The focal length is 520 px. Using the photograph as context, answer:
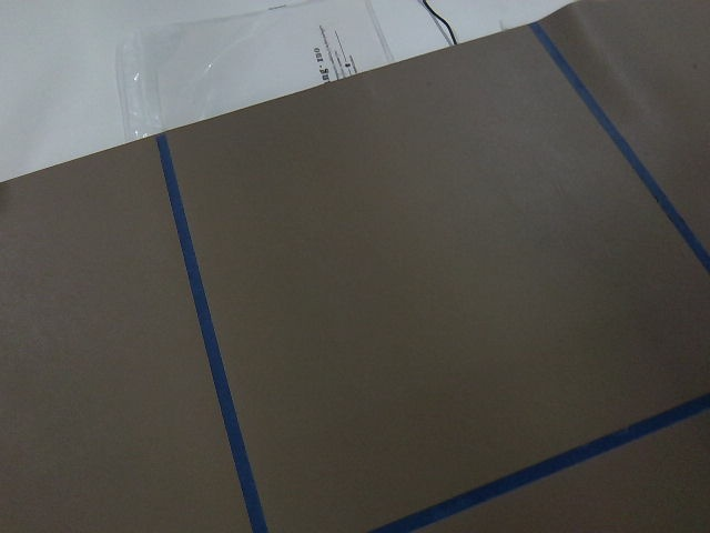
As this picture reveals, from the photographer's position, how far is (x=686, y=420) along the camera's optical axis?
1.224 ft

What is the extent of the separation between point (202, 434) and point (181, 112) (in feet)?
1.325

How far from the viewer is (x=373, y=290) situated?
426mm

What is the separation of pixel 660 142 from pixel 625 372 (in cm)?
22.4

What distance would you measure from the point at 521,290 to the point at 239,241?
0.243 metres

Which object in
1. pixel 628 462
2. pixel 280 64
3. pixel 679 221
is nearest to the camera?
pixel 628 462

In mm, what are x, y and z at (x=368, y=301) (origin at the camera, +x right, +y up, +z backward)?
(11, -26, -422)

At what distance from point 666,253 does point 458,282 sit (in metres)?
0.174

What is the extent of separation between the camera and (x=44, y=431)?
0.392 metres

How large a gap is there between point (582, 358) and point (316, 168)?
0.911ft

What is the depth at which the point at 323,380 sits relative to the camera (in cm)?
39.8

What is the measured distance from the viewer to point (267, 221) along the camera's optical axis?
45.7cm

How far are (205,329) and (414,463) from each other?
0.194 metres

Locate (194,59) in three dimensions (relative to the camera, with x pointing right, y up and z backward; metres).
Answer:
(-0.206, 0.269, -0.660)

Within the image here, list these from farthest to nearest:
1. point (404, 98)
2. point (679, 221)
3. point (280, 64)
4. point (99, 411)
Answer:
1. point (280, 64)
2. point (404, 98)
3. point (679, 221)
4. point (99, 411)

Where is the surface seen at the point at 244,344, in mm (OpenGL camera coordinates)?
(-89, -60, -412)

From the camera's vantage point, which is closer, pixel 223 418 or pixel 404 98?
pixel 223 418

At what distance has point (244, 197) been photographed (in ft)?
1.537

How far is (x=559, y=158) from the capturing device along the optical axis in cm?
47.0

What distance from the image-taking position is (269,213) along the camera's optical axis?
460 millimetres

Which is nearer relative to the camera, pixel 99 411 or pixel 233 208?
pixel 99 411

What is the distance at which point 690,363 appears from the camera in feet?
1.277
